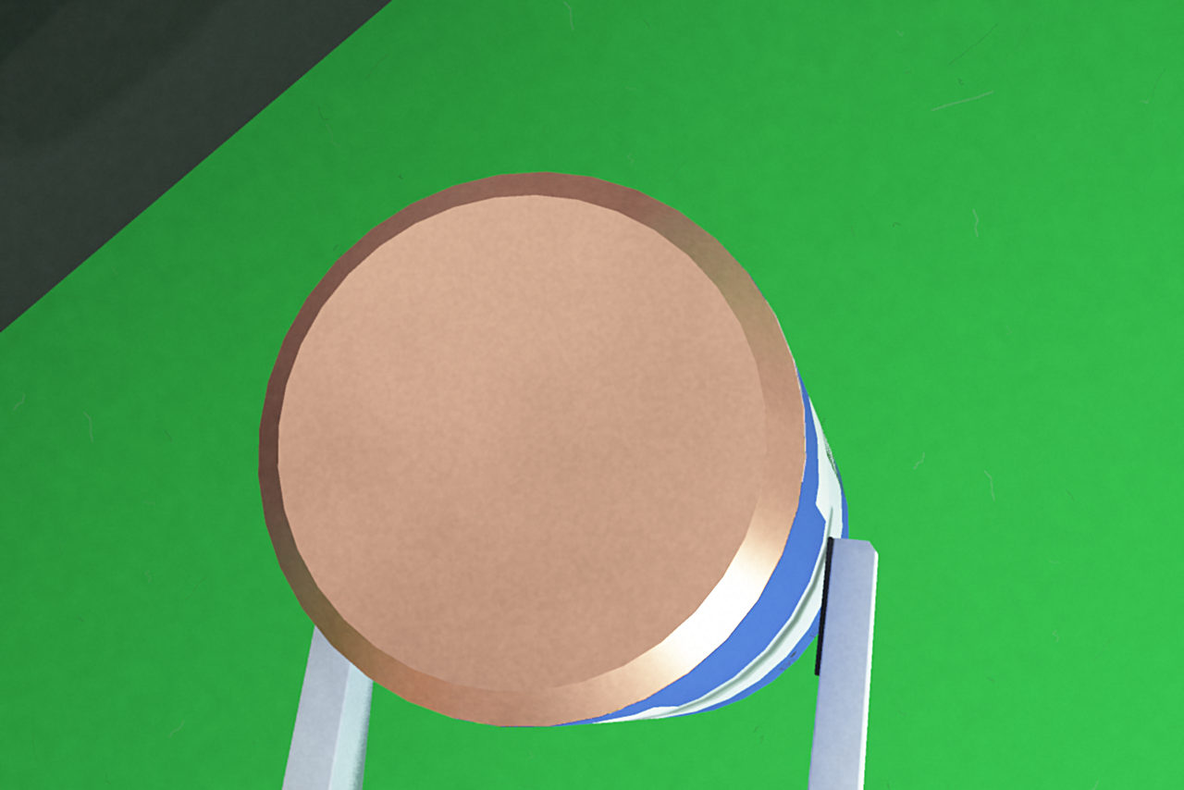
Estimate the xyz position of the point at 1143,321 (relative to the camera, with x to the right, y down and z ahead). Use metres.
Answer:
(0.155, -0.021, 0.506)

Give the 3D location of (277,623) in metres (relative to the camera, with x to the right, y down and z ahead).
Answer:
(-0.087, 0.063, 0.498)

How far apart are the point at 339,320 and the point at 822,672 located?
0.087 metres

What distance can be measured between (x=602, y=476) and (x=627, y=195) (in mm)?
34

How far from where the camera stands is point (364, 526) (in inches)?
8.29

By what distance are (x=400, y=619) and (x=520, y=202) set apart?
51 mm

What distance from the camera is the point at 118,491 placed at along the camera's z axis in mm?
501

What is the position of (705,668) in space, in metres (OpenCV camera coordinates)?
(0.013, 0.032, 0.214)

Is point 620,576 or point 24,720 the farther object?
point 24,720

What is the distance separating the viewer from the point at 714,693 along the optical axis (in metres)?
0.260

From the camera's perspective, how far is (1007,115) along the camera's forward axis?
511 millimetres

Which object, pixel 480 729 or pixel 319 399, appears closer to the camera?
pixel 319 399

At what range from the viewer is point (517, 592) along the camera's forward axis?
0.676 ft

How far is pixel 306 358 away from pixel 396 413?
0.043 ft

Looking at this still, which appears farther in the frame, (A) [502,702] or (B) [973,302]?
(B) [973,302]

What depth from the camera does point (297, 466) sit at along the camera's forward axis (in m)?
0.213

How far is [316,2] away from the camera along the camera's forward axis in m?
0.472

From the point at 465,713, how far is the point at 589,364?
43 mm

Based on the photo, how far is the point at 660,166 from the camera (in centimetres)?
51.0

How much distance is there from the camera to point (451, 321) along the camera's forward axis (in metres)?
0.213
